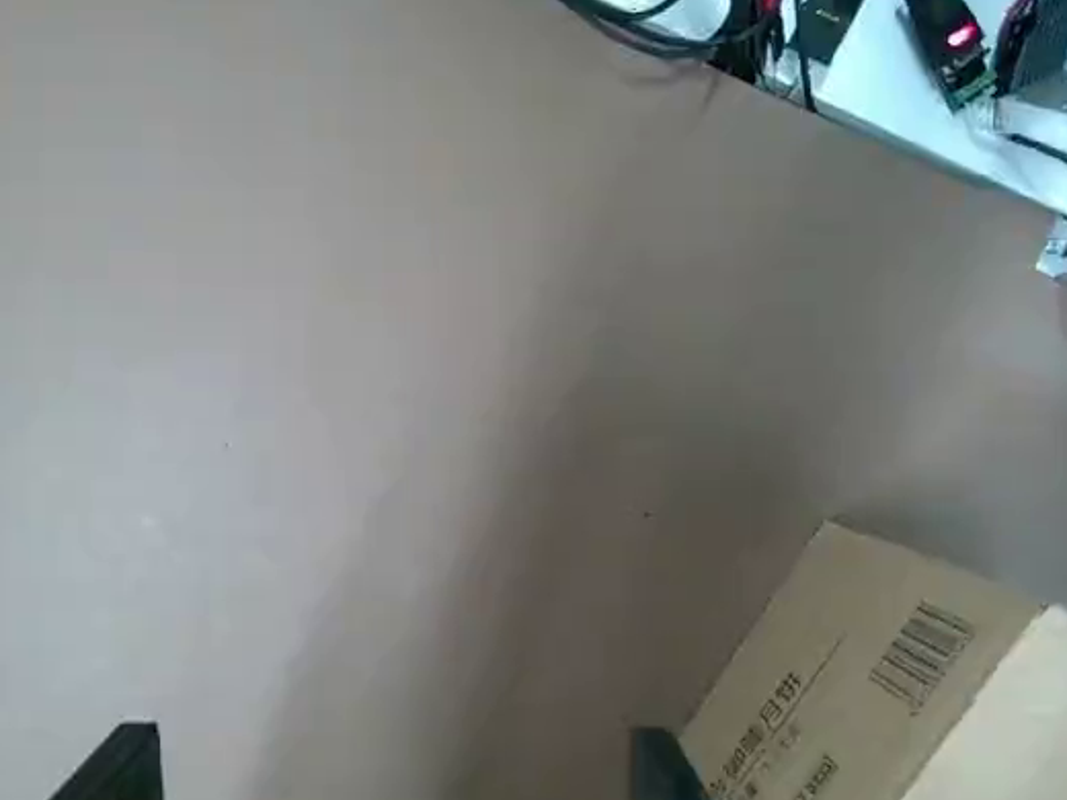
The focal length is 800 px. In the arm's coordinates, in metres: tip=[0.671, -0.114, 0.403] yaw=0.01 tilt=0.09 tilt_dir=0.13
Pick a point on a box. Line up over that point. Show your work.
Box: pixel (901, 714)
Where the gripper would land: (387, 486)
Offset right in the picture ≈ 0.272 m
Offset up in the picture ≈ -0.106 m
Picture right, in the arm's axes = (cos(yaw), sin(yaw)) = (cos(0.01), sin(0.01)) = (1.000, 0.010)
Picture up, in the arm's axes = (-sin(yaw), cos(yaw)) = (-0.010, 1.000)
Move = offset right * picture right + offset up * picture up = 0.272 * (1.000, 0.010) + (-0.106) * (-0.010, 1.000) = (0.273, -0.103) m
Goal = tip + move = (0.671, -0.114) + (0.273, -0.103) = (0.944, -0.217) m
Length of the move = sqrt(0.273^2 + (-0.103)^2) = 0.292 m
Lined up before the move (within 0.02 m)? 0.292 >= 0.02, so no
